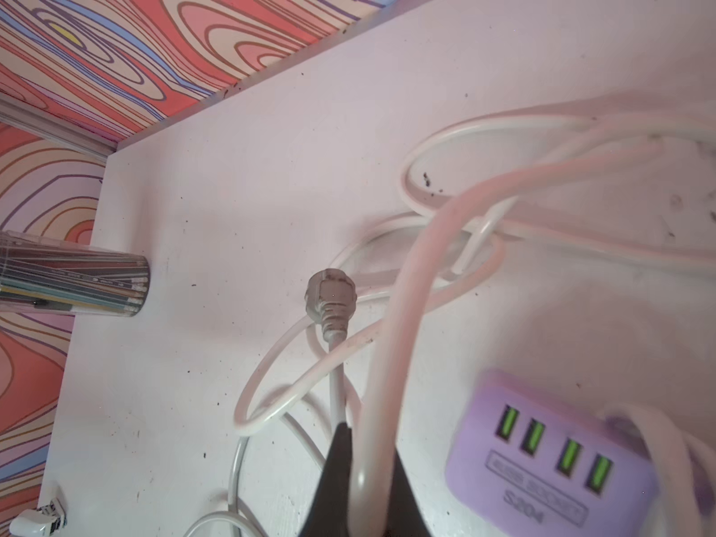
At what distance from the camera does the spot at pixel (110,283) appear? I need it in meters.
I'd say 0.386 m.
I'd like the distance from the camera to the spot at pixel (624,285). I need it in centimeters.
It's roughly 15.3 cm from the lens.
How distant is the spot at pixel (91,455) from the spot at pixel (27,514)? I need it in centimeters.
It's about 12.1 cm.
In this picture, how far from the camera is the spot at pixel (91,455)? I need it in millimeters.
Maybe 435 mm.
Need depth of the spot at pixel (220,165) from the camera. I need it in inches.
14.8 in.
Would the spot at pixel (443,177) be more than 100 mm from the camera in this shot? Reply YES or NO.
YES
